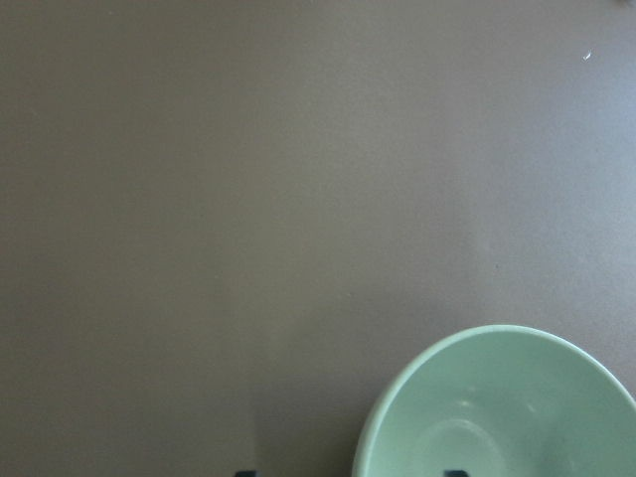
How far does the bowl @ column 497, row 416 lie from the point of view of this shot? It may not be in the frame, in which case answer can't see it.
=> 21.4 centimetres
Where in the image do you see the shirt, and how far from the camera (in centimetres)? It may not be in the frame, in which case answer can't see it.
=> can't see it
